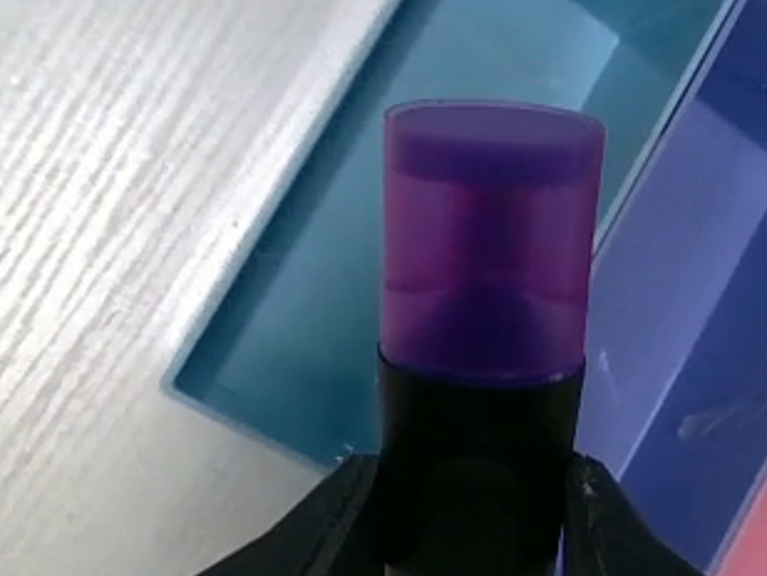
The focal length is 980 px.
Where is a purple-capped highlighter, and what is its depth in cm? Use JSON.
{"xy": [492, 187], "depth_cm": 10.7}
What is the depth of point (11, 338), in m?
0.27
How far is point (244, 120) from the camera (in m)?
0.28
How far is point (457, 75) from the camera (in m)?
0.30
